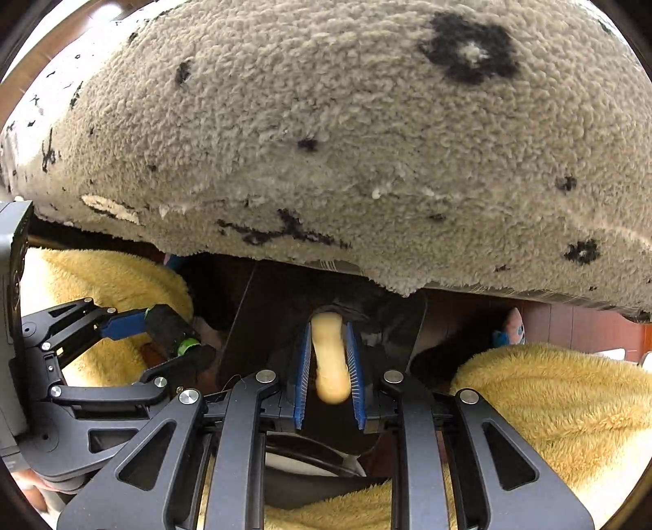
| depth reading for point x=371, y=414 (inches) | 2.5 |
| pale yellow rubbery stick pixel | x=330, y=359 |
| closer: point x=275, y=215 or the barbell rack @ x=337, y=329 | no barbell rack in view |
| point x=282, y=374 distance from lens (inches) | 3.3 |
